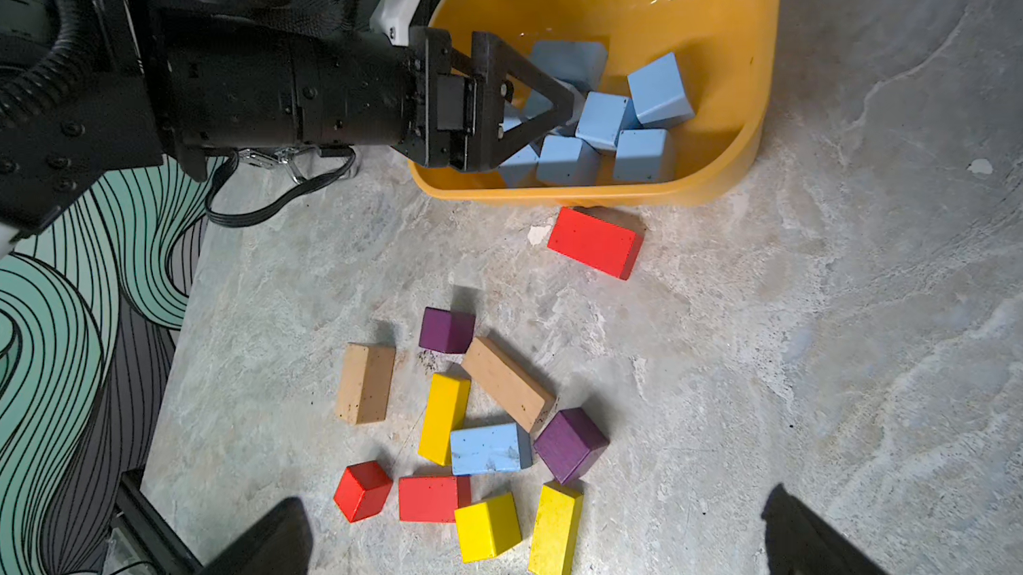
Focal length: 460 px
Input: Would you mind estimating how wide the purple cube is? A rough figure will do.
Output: 4 cm
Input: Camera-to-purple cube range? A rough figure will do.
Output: 27 cm
